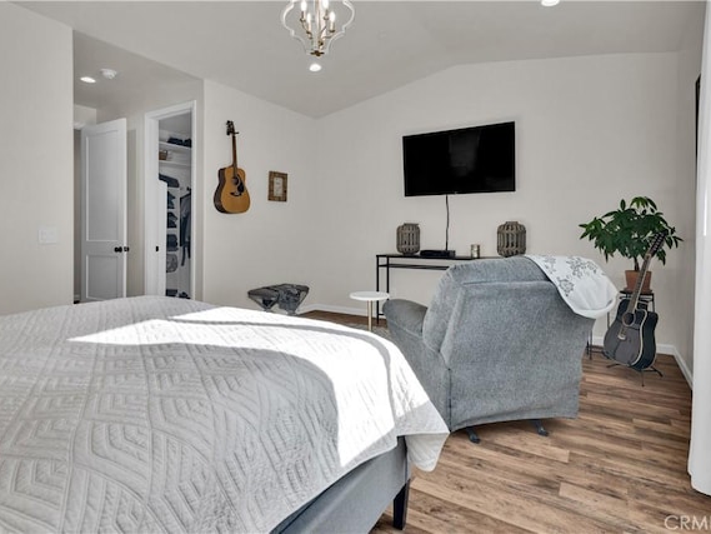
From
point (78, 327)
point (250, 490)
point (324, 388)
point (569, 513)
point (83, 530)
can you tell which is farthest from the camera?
point (569, 513)

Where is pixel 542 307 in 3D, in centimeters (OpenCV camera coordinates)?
(84, 18, 195)

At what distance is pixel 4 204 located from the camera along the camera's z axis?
269cm

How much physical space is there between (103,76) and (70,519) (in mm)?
4311

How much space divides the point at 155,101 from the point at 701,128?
4331 mm

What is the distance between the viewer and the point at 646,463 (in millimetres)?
1941

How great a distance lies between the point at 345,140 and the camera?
17.7ft

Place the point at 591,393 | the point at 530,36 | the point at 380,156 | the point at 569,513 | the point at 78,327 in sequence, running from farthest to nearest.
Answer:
the point at 380,156 > the point at 530,36 > the point at 591,393 > the point at 569,513 > the point at 78,327

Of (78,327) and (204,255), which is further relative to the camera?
(204,255)

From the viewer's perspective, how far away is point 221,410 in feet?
2.49

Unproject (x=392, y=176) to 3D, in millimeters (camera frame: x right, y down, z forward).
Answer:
(445, -1075, 5128)

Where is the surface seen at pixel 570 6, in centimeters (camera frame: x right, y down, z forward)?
(159, -192, 321)

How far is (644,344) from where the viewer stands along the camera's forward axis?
2.97m

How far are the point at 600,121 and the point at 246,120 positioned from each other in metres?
3.46

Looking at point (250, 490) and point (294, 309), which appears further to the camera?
point (294, 309)

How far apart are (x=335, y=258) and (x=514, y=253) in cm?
221

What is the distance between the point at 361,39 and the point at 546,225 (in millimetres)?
2496

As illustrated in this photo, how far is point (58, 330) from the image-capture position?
125 cm

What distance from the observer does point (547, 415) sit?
218 cm

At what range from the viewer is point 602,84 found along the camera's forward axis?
158 inches

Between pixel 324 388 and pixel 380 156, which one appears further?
pixel 380 156

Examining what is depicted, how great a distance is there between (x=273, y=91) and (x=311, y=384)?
4.21 meters

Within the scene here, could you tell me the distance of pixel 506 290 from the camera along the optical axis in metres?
1.87
